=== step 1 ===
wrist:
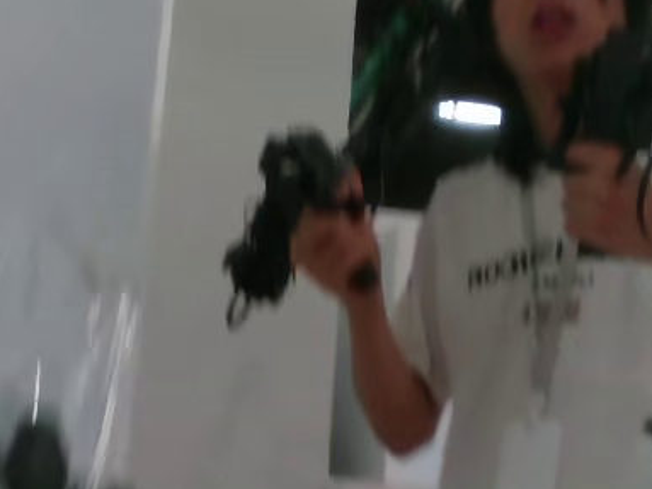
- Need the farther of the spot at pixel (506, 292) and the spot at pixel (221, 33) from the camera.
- the spot at pixel (221, 33)
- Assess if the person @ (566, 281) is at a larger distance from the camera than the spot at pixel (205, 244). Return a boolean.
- false
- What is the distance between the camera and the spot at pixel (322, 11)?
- 184.5 cm
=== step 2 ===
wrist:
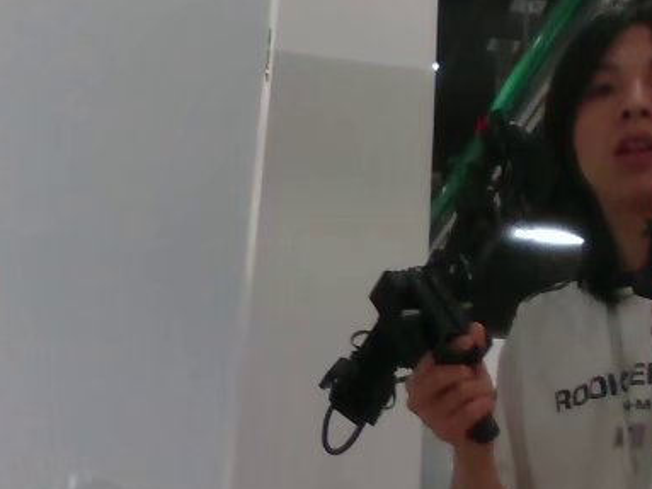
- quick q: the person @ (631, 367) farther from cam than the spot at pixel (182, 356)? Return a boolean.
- true
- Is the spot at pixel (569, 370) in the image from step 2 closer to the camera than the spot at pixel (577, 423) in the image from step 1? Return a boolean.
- false
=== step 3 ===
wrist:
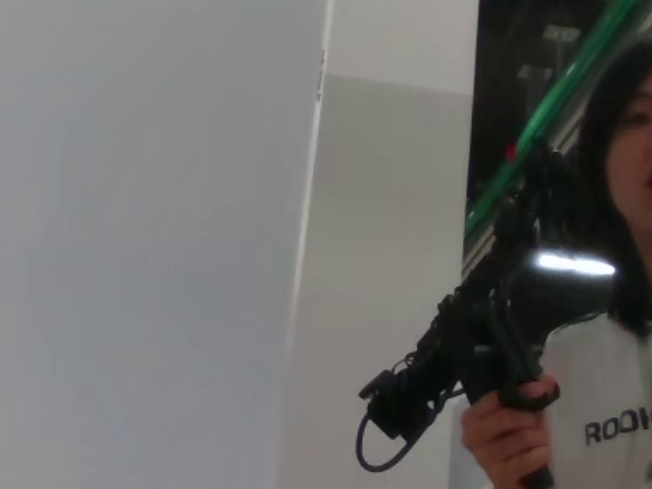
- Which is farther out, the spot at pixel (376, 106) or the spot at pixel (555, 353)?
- the spot at pixel (376, 106)
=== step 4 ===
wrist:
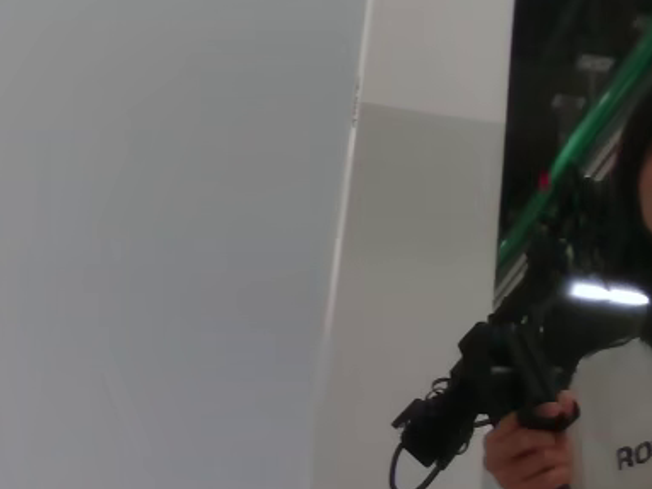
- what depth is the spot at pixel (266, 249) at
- 80.7 cm
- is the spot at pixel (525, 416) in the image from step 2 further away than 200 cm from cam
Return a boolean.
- false
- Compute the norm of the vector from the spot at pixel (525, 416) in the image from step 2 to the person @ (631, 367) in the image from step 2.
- 13.5 cm
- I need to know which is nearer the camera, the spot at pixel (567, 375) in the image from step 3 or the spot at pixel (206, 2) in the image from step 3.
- the spot at pixel (206, 2) in the image from step 3
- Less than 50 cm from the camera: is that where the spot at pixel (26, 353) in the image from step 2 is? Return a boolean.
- false
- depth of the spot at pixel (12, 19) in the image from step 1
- 73.1 cm
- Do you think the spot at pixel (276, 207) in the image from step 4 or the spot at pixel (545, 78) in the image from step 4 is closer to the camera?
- the spot at pixel (276, 207) in the image from step 4
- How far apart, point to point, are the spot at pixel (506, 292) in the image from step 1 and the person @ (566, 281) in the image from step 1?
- 6.4 cm
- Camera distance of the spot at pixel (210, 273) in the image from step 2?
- 76.9 cm
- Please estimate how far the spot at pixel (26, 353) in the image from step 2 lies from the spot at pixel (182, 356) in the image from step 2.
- 11.0 cm
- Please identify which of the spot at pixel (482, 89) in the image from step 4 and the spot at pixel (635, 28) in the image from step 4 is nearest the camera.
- the spot at pixel (482, 89) in the image from step 4
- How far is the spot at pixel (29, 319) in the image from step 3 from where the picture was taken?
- 75.0 cm
